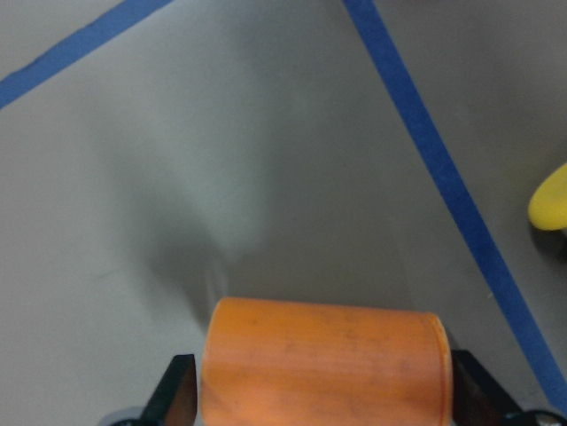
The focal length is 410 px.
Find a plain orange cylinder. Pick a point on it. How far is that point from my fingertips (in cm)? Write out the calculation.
Where the fingertips would meet: pixel (317, 362), depth ≈ 16.0 cm
Plain orange cylinder: pixel (286, 363), depth ≈ 13.4 cm
Ahead = object depth - fingertip depth = 13.4 - 16.0 = -2.6 cm
Right of the fingertips ≈ -1.2 cm
Down from the fingertips ≈ -0.9 cm
Straight-line distance = √(ahead² + right² + down²) = √((-2.6)² + (-1.2)² + (-0.9)²) = 3.0 cm
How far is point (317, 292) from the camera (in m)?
0.17
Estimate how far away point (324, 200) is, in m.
0.17
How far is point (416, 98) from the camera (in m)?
0.16
